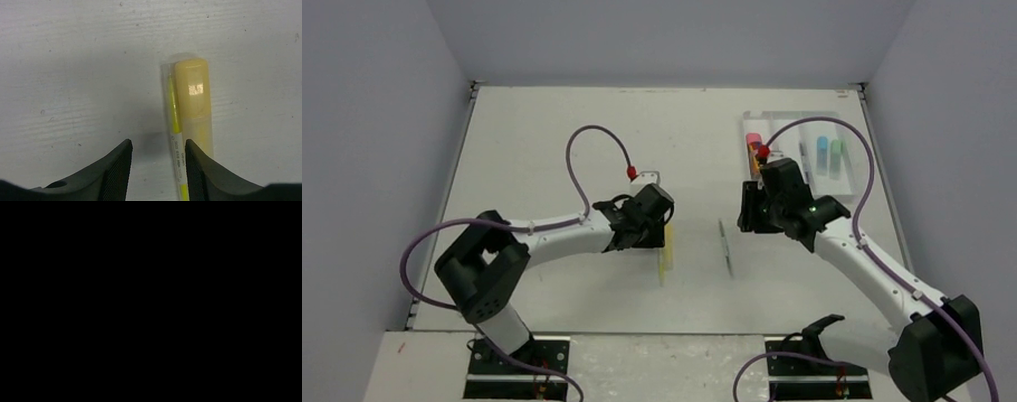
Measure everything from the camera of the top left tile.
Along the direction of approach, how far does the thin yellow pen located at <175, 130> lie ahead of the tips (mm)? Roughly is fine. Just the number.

22

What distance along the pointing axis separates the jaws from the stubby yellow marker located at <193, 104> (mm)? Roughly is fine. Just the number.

31

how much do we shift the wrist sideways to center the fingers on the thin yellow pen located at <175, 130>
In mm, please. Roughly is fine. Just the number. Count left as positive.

-14

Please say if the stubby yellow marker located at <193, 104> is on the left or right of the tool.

right

